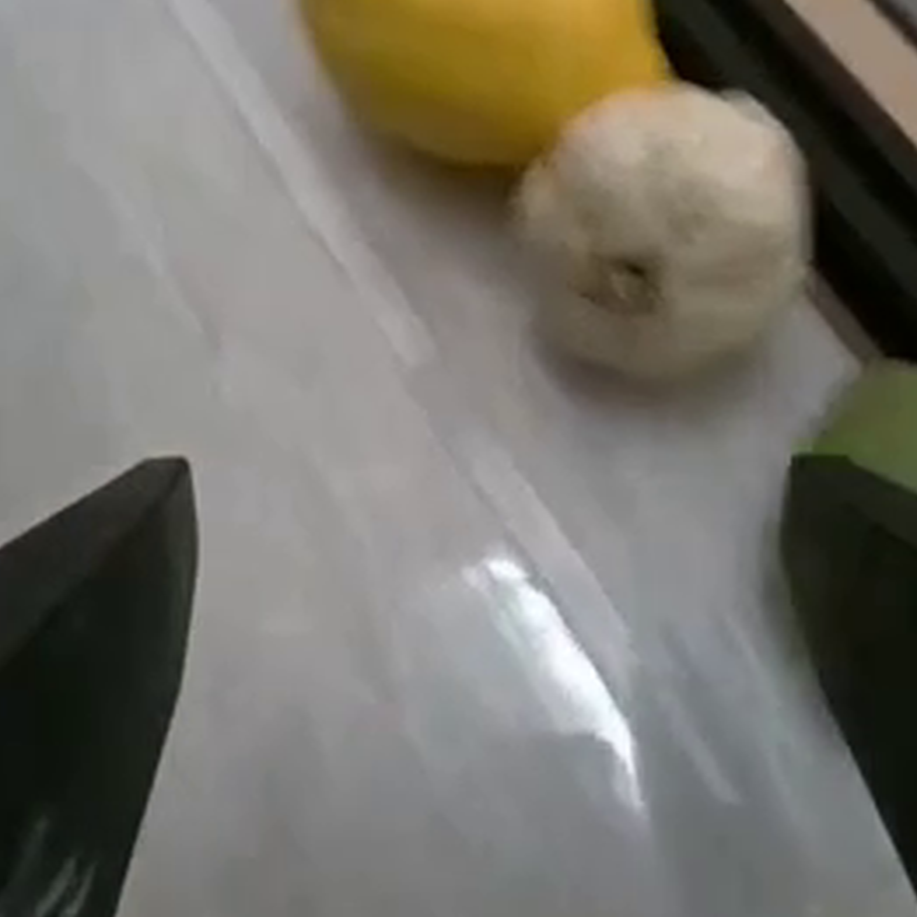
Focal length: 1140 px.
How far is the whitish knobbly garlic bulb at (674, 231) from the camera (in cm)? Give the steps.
Actual size ≈ 4.7 cm
Opposite edges: (524, 262), (809, 205)
Size in pixels = sqrt((809 - 524)^2 + (262 - 205)^2) = 291 px
Distance = focal length * actual size / size in pixels = 1140 * 4.7 / 291 = 18.4 cm
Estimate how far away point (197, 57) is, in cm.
25.7
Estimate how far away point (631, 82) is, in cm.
19.9
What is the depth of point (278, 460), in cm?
21.5
